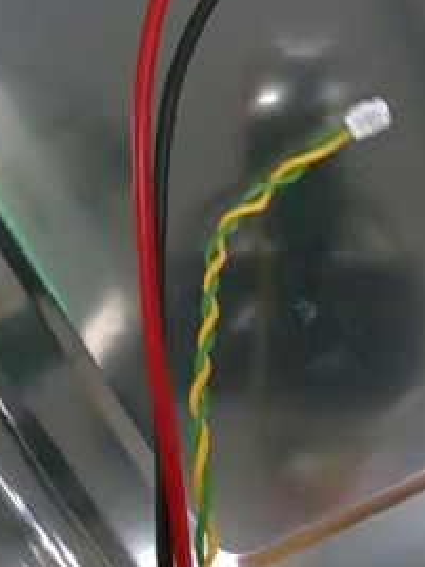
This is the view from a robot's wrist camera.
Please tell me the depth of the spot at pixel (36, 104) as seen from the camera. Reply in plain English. 0.189 meters from the camera.
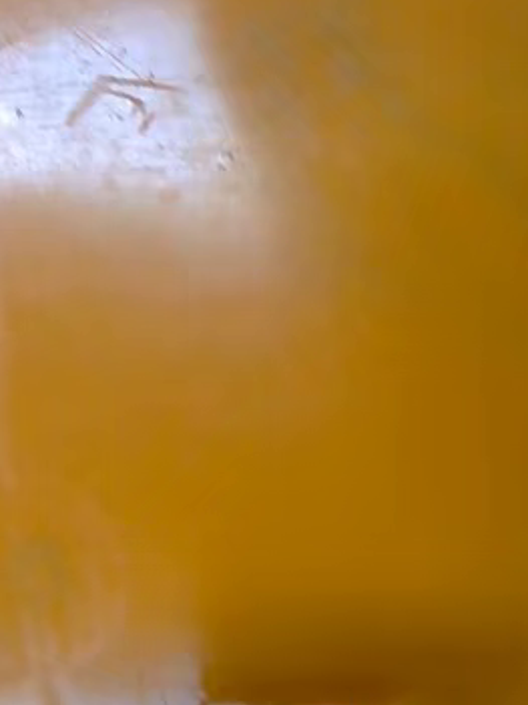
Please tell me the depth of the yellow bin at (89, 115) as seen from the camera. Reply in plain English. 0.098 meters from the camera.
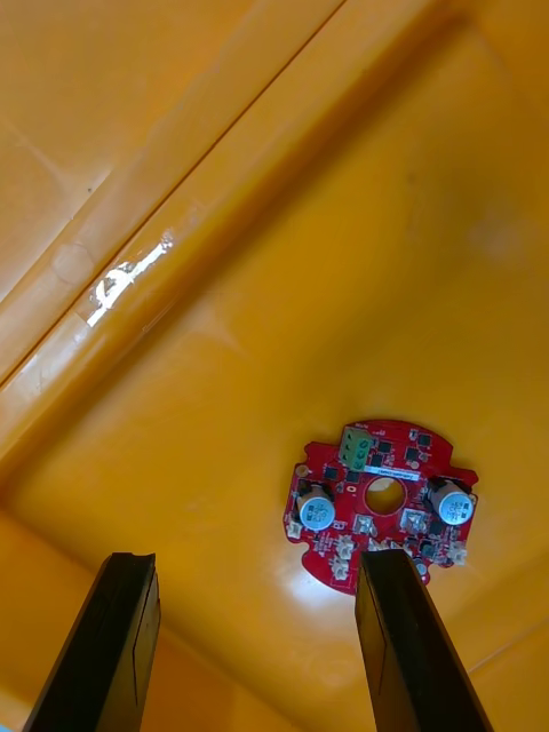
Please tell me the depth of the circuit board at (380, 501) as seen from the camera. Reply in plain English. 0.220 meters from the camera.
